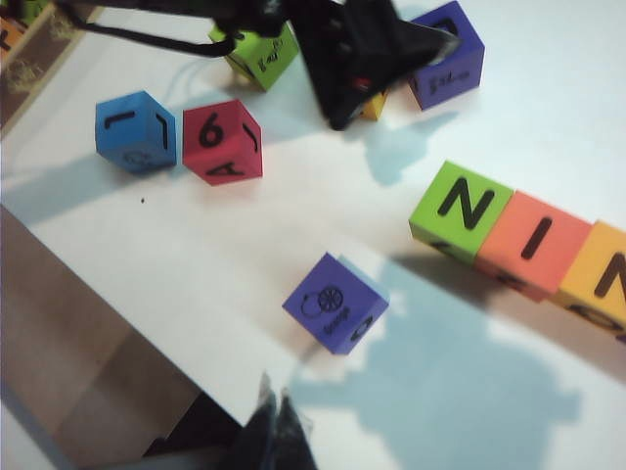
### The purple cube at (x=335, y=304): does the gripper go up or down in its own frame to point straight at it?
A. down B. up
A.

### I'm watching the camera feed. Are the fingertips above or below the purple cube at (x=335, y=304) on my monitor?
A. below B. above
A.

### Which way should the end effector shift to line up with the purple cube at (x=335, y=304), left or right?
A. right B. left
A.

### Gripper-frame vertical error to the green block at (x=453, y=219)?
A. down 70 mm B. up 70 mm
A.

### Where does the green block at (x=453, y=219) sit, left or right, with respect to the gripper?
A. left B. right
B.

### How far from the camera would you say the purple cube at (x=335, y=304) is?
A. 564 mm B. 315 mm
B.

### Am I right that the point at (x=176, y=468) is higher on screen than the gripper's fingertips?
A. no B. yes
A.

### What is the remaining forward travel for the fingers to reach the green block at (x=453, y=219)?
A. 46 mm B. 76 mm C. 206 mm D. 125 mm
C.

